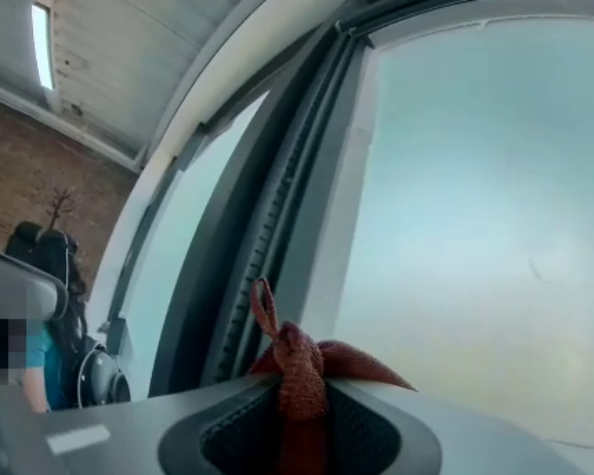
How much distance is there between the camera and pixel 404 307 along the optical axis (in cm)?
16.6

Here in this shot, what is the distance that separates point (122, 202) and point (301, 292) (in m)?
3.77

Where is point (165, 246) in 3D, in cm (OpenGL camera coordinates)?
(-72.8, -3.1, -105.7)

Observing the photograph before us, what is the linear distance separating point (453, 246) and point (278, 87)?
1.216 feet

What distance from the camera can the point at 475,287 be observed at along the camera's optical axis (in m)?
0.13

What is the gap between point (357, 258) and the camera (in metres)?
0.22

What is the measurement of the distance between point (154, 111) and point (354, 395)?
3.12 meters

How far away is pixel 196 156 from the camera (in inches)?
64.97

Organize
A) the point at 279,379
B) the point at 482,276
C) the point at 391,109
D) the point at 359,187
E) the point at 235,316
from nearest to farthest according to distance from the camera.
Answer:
the point at 279,379 < the point at 482,276 < the point at 235,316 < the point at 359,187 < the point at 391,109

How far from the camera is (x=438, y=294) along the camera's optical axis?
5.93 inches

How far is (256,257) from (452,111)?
0.31 meters

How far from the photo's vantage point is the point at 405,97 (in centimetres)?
29.2

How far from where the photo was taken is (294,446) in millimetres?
70

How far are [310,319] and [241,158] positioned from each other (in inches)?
8.77

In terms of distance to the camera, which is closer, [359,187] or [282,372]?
[282,372]

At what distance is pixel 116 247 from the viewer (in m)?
2.11

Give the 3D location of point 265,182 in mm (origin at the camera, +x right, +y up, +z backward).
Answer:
(-37, 66, -253)

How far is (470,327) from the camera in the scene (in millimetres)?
122

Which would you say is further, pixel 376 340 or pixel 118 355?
pixel 118 355

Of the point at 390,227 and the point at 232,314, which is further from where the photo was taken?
the point at 390,227

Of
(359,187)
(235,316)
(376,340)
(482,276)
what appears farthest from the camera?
(359,187)

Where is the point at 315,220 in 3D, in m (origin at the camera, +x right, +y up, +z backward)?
(0.023, 0.022, -0.262)

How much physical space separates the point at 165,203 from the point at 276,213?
1813mm
